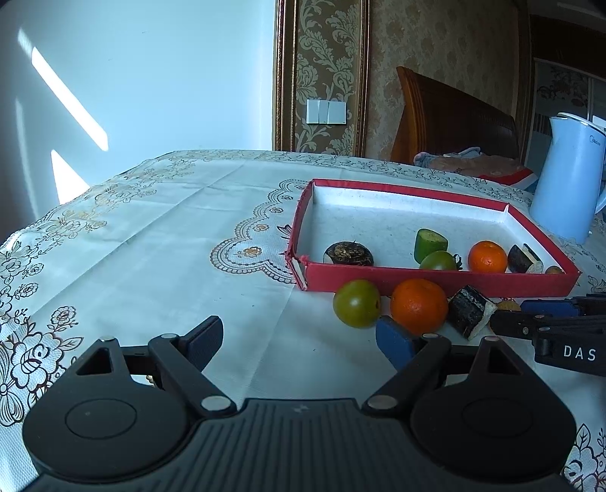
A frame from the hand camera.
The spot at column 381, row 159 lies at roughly 126.6 centimeters from the camera.
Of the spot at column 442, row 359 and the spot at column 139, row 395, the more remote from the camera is the spot at column 442, row 359.
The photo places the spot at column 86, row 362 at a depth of 6.8 centimeters.
